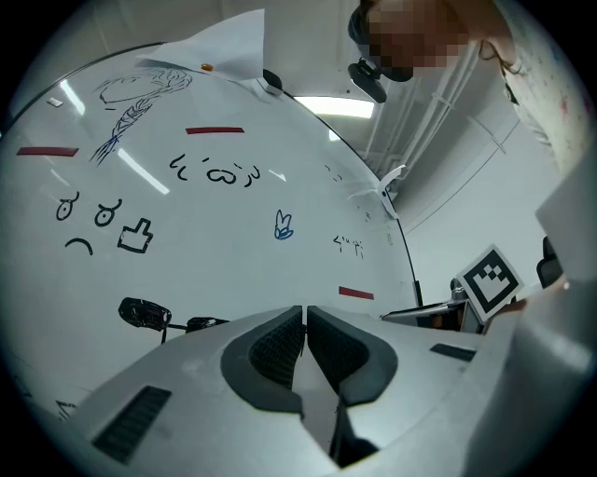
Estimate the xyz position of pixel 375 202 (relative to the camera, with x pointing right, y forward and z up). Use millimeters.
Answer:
(260, 450, 125)

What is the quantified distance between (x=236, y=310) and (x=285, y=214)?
0.367 feet

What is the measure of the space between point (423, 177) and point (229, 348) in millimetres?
3291

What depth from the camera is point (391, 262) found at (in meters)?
0.357

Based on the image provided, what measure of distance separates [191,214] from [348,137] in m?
2.623

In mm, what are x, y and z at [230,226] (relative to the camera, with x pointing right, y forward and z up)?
(-61, 116, 10)

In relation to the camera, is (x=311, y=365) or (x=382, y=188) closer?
(x=311, y=365)

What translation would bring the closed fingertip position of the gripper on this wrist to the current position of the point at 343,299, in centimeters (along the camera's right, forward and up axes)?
(5.0, 6.7, -2.9)

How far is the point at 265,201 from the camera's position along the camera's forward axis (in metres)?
0.150

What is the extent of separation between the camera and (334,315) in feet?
0.294

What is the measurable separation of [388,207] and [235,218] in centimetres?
65.5

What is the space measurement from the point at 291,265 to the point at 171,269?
0.105m

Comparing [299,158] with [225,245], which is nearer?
[225,245]

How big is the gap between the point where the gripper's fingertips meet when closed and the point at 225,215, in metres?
0.105

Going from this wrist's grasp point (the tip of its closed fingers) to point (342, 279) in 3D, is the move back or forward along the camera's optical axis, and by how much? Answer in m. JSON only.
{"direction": "forward", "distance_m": 0.080}

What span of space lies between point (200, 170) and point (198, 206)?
0.041 metres

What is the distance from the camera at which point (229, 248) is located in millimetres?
110

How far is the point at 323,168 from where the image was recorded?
0.903 feet

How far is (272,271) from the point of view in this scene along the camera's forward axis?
0.128 m

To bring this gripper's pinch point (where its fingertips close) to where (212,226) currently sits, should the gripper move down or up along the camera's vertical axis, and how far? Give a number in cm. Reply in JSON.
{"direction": "up", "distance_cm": 6.3}

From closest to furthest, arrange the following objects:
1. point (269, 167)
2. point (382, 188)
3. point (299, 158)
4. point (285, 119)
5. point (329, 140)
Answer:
1. point (269, 167)
2. point (299, 158)
3. point (285, 119)
4. point (329, 140)
5. point (382, 188)

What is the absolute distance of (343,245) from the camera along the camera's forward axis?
0.220m

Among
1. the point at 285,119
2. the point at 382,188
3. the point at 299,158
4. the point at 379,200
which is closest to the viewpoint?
the point at 299,158

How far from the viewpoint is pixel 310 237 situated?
176 mm

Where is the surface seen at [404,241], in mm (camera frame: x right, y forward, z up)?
(505, 598, -17)

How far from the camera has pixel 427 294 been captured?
6.010ft

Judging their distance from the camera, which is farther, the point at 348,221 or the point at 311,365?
the point at 348,221
